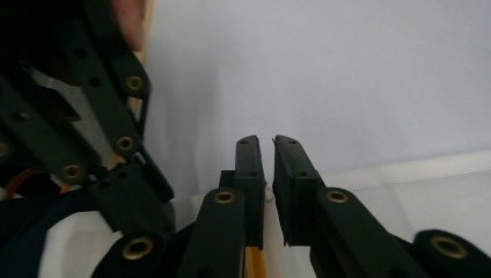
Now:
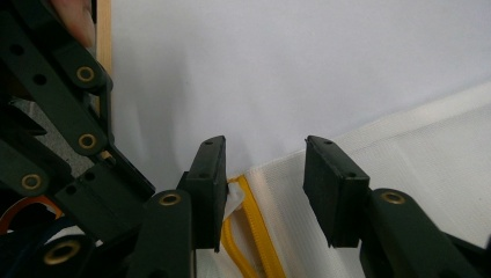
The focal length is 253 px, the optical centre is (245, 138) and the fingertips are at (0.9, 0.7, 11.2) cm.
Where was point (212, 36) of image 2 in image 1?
[243, 53]
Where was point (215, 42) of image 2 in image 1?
[246, 59]
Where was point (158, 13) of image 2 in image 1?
[196, 21]
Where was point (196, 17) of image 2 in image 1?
[231, 32]
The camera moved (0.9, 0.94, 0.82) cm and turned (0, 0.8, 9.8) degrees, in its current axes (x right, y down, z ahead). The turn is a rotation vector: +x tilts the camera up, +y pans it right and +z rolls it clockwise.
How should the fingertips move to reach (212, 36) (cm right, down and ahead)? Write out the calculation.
In image 1: (243, 53)
Lens distortion: small
Corrected for the turn = (243, 53) rotated by (0, -0.8, -9.8) degrees = (225, 55)
Shift in y = 55 - 36 = 19 px
Pixels from centre = 55 - 138 = -83 px
Depth = (focal length * move down - pixels from centre * move ahead) / shift = (253 * 0.94 - (-83) * 0.82) / 19 = (237.82 - (-68.06)) / 19 = 305.88 / 19 = 16.1 cm
Right of the camera = (x - centre x) * depth / focal length = (212 - 245) * 16.1 / 253 = -2.1 cm
Down from the camera = (y - centre y) * depth / focal length = (36 - 138) * 16.1 / 253 = -6.5 cm
From the fingertips = (right, down, depth) - fingertips = (-2.1, -6.5, 16.1) - (0.9, 0.7, 11.2) = (-3.0, -7.2, 4.9) cm
Would closing now pinch that exact spot? no
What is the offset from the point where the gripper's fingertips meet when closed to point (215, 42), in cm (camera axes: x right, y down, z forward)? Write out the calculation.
In image 1: (246, 59)
Lens distortion: small
Corrected for the turn = (246, 59) rotated by (0, -0.8, -9.8) degrees = (229, 60)
Shift in y = 60 - 42 = 18 px
Pixels from centre = 60 - 138 = -78 px
Depth = (focal length * move down - pixels from centre * move ahead) / shift = (253 * 0.94 - (-78) * 0.82) / 18 = (237.82 - (-63.96)) / 18 = 301.78 / 18 = 16.8 cm
Right of the camera = (x - centre x) * depth / focal length = (215 - 245) * 16.8 / 253 = -2.0 cm
Down from the camera = (y - centre y) * depth / focal length = (42 - 138) * 16.8 / 253 = -6.4 cm
From the fingertips = (right, down, depth) - fingertips = (-2.0, -6.4, 16.8) - (0.9, 0.7, 11.2) = (-2.9, -7.1, 5.6) cm
Would closing now pinch that exact spot? no
